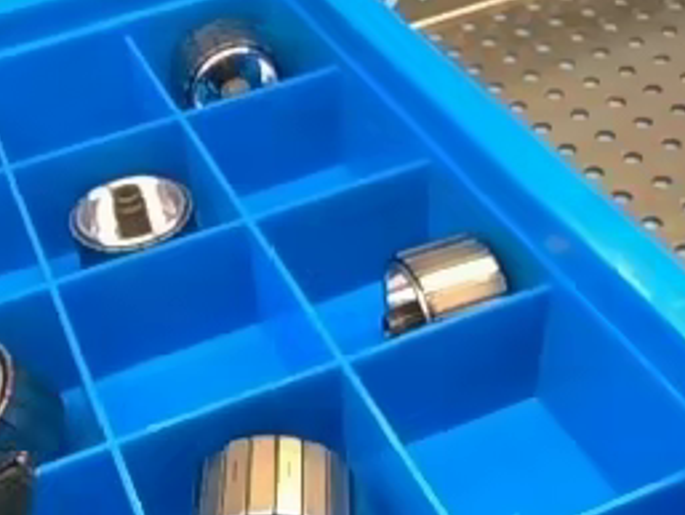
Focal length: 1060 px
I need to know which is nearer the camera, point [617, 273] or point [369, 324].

Point [617, 273].

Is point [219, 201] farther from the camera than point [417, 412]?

Yes.

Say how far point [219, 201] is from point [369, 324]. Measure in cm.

5.0 centimetres.

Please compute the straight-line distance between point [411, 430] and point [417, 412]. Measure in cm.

0.5 centimetres.

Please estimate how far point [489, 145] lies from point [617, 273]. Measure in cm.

4.9 centimetres.

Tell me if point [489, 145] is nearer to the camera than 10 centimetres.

No.

